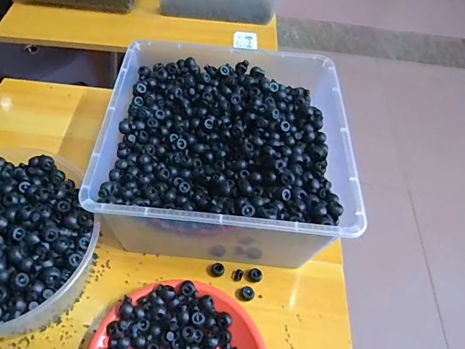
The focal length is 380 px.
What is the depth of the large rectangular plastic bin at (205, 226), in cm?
54.1
